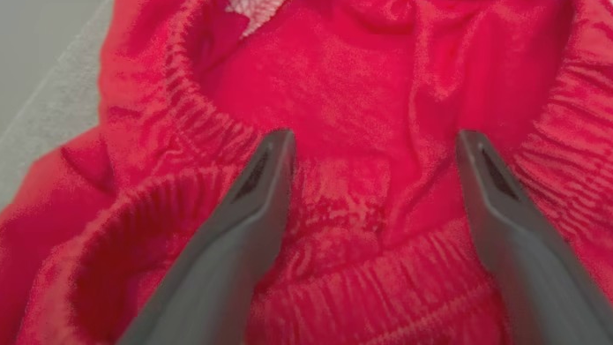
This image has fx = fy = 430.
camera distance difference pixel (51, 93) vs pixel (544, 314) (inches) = 4.3
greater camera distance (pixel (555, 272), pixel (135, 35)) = pixel (135, 35)
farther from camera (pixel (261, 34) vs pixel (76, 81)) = pixel (76, 81)
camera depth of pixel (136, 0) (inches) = 5.2
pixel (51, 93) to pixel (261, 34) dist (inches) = 3.3
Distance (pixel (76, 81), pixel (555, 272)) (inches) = 6.6
